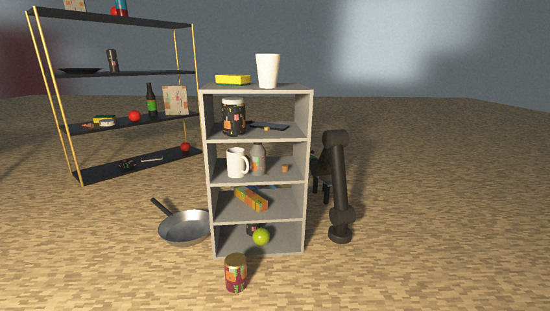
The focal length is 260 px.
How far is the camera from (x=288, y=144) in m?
2.39

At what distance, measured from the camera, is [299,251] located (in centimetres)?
104.0

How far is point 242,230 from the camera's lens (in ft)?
3.81

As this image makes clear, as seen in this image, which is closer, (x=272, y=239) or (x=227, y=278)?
(x=227, y=278)

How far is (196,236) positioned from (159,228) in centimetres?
16.1

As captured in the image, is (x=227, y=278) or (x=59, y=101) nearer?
(x=227, y=278)

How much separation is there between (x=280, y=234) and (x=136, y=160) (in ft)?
4.37

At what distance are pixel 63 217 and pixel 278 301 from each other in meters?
1.12

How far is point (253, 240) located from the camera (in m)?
1.05

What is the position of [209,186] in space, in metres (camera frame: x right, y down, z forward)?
(-0.225, 0.105, 0.895)

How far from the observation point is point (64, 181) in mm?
1614

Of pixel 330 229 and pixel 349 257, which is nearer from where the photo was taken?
pixel 349 257

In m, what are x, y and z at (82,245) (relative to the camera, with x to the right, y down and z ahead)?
(-0.789, 0.368, 1.073)

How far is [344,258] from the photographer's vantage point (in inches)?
40.12

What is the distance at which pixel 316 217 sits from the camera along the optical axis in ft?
4.21

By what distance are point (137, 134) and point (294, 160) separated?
6.931 ft

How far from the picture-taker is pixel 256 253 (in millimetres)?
1023
